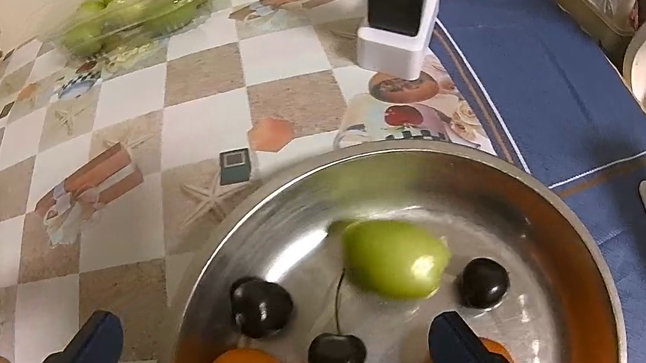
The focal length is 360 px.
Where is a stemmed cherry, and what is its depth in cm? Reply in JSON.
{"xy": [337, 360], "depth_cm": 15.1}
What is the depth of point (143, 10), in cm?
27.7
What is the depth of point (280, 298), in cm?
17.0
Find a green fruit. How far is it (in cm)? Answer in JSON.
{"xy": [396, 260], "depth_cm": 15.4}
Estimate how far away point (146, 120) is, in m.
0.265
